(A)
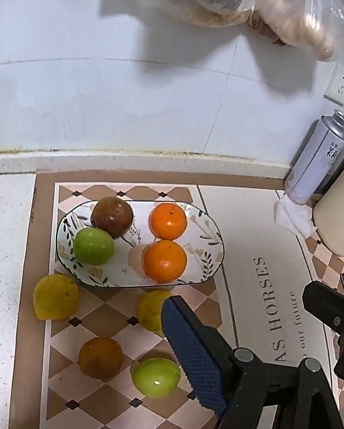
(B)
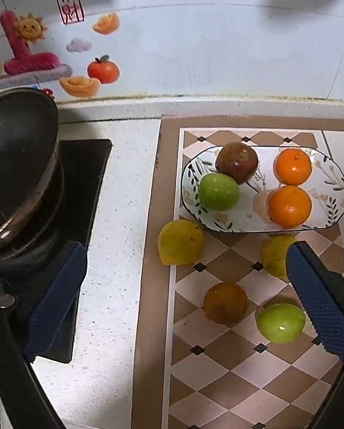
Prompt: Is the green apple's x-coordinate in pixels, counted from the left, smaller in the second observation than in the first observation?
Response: No.

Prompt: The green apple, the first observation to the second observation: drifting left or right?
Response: Right.

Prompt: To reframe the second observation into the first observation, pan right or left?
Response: Right.

